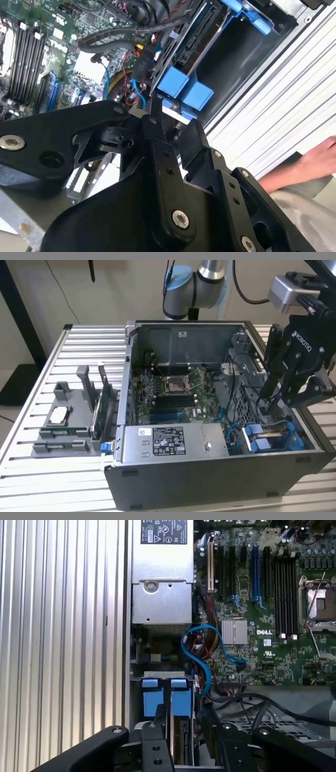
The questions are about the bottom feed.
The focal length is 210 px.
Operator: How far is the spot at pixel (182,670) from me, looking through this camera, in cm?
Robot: 31.0 centimeters
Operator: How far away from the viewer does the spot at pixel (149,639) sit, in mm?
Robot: 273 millimeters
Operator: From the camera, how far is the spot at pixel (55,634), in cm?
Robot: 36.8 centimeters
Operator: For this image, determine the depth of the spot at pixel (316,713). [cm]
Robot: 29.8 centimeters
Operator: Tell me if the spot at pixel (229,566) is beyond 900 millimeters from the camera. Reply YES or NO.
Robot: NO
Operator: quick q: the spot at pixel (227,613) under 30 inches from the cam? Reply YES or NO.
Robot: YES
